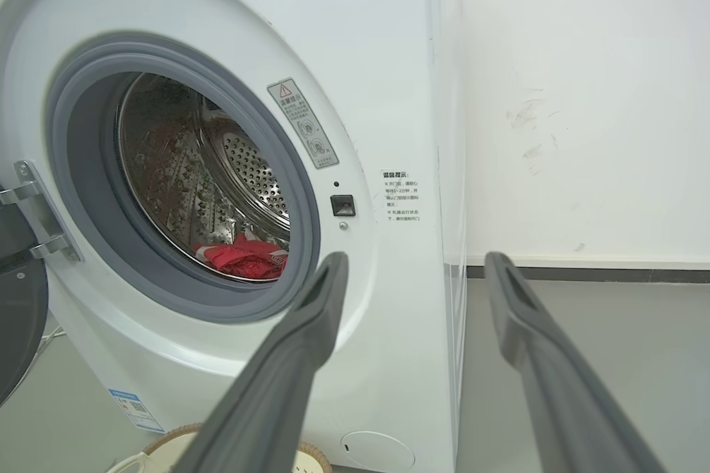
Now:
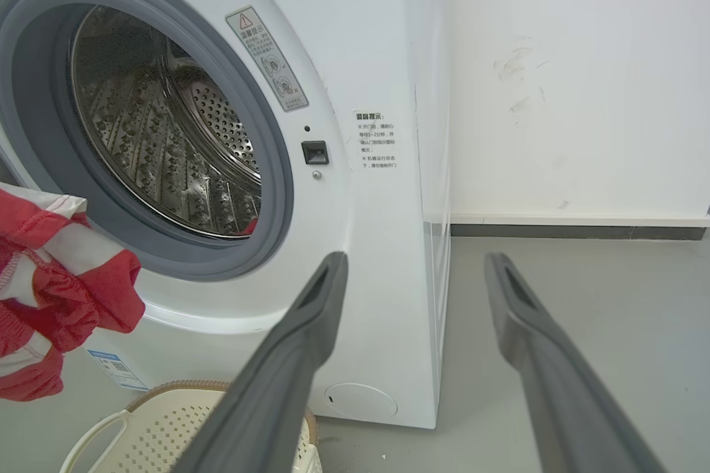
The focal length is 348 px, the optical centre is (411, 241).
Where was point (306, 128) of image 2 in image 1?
[335, 183]
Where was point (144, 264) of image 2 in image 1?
[172, 306]
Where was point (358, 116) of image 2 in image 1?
[385, 175]
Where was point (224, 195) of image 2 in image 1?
[248, 238]
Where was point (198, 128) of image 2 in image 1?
[227, 174]
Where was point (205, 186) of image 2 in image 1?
[231, 228]
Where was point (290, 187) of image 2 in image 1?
[317, 235]
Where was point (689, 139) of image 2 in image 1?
[703, 183]
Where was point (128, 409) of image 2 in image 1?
[145, 451]
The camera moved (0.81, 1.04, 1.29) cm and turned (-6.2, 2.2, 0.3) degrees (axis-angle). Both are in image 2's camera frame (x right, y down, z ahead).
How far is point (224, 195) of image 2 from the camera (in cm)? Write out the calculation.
Match in image 1: (248, 238)
Lens distortion: small
With the camera's turn undone = (248, 238) rotated by (6.2, -2.2, -0.3) degrees = (230, 201)
Disparity in x = 230 − 224 = 6 px, too small to triangulate
Depth by eye ≈ 74.1 cm
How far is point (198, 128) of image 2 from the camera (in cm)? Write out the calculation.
Match in image 1: (227, 174)
Lens distortion: small
With the camera's turn undone = (227, 174) rotated by (6.2, -2.2, -0.3) degrees = (204, 133)
Disparity in x = 204 − 198 = 6 px, too small to triangulate
Depth by eye ≈ 76.7 cm
